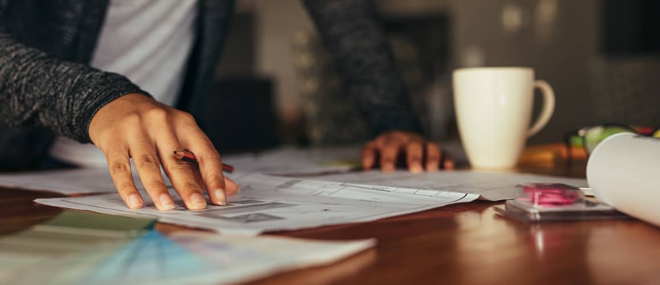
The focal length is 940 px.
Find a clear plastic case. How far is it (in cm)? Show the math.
Pixel: (554, 204)
Opposite edges: (495, 207), (627, 216)
Span in the image = sqrt((627 - 495)**2 + (216 - 207)**2) = 132 px
Actual span ~ 10.3 cm
Distance = focal length * actual span / span in the image = 940 * 10.3 / 132 = 73.3 cm
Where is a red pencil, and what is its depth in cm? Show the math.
Pixel: (194, 159)
Opposite edges: (174, 152), (233, 170)
Span in the image = sqrt((233 - 174)**2 + (170 - 152)**2) = 62 px
Actual span ~ 5.4 cm
Distance = focal length * actual span / span in the image = 940 * 5.4 / 62 = 81.9 cm
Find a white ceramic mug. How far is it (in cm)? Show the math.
Pixel: (498, 112)
Opposite edges: (485, 168), (509, 67)
Span in the image = sqrt((509 - 485)**2 + (168 - 67)**2) = 104 px
Actual span ~ 12.4 cm
Distance = focal length * actual span / span in the image = 940 * 12.4 / 104 = 112.1 cm
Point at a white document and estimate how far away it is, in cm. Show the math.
Pixel: (279, 206)
Opposite edges: (41, 203), (477, 196)
Span in the image = sqrt((477 - 41)**2 + (203 - 196)**2) = 436 px
Actual span ~ 37.3 cm
Distance = focal length * actual span / span in the image = 940 * 37.3 / 436 = 80.4 cm
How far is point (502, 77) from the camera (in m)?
1.106
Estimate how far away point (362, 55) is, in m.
1.462
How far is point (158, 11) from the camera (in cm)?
140.3
